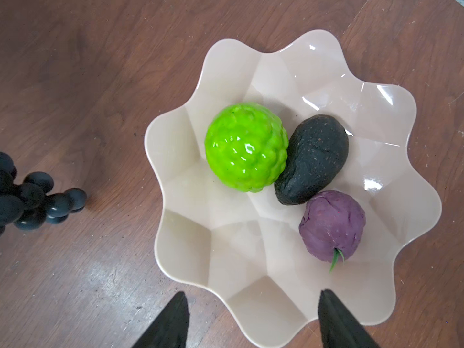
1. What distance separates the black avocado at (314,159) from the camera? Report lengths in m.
0.197 m
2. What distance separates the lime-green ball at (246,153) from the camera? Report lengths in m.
0.173 m
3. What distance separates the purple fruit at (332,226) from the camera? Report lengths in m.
0.178 m
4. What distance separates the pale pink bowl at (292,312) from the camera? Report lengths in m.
0.185 m
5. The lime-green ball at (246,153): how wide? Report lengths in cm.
7.0 cm
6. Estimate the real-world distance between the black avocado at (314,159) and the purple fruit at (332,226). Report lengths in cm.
5.7 cm
